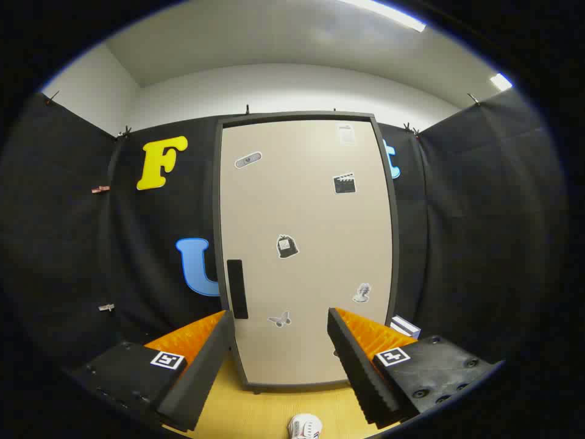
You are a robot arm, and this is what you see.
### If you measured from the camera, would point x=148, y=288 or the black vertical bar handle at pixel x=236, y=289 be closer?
the black vertical bar handle at pixel x=236, y=289

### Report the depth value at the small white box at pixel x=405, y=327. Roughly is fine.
46 cm

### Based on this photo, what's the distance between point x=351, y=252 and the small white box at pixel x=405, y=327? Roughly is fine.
41 cm

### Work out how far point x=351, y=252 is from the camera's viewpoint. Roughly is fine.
36 cm

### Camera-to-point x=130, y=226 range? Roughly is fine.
71 cm

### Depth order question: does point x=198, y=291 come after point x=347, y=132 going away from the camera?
yes

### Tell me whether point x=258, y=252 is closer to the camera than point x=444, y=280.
yes

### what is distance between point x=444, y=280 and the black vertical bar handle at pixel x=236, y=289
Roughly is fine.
101 cm

